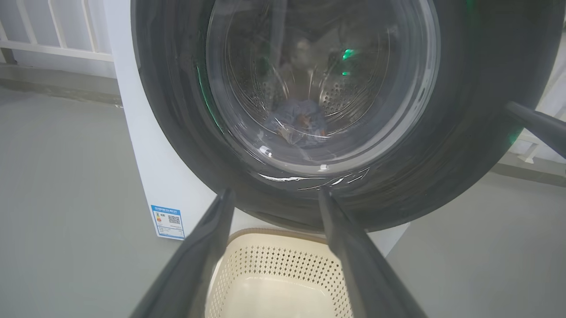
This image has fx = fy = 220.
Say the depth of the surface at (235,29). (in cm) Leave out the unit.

29.7

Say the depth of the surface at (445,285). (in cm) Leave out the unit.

53.8

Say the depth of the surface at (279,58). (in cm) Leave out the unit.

32.9

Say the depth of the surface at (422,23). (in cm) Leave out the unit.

27.1

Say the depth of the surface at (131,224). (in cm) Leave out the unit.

55.9

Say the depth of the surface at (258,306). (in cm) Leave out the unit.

45.4

